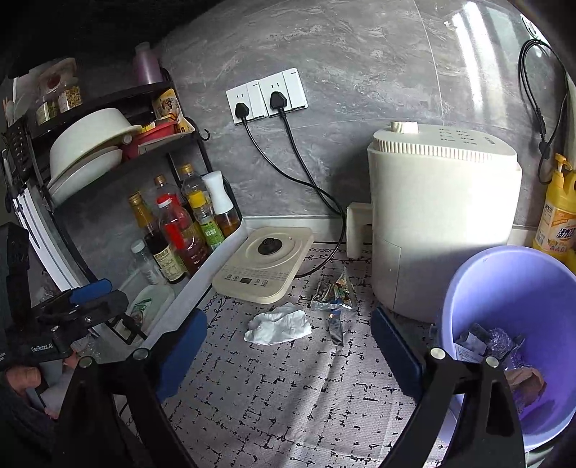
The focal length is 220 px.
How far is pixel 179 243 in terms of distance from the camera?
18.10 inches

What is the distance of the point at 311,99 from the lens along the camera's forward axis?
0.356 meters

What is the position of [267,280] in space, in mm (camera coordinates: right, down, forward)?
(-39, 64, 411)

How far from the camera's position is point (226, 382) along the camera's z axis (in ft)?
0.922

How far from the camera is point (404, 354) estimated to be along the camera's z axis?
0.074 m

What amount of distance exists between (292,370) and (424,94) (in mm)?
503

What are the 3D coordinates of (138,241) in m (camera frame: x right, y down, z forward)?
(-0.388, -0.014, 0.478)

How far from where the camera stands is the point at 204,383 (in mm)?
282

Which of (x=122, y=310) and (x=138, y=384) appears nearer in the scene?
(x=138, y=384)

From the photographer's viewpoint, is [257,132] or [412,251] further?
[257,132]

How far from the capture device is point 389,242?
24.7 cm

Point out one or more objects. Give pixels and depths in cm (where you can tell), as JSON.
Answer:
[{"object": "smaller foil scrap", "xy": [334, 325], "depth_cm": 31.7}, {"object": "purple bucket", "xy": [518, 288]}]

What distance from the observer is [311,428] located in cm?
20.3

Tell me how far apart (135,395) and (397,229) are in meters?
0.261

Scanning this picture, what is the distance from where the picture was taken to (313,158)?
17.16 inches

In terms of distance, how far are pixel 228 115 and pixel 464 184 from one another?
48.2 centimetres

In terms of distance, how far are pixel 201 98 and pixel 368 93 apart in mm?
388

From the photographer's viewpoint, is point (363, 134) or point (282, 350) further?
point (363, 134)
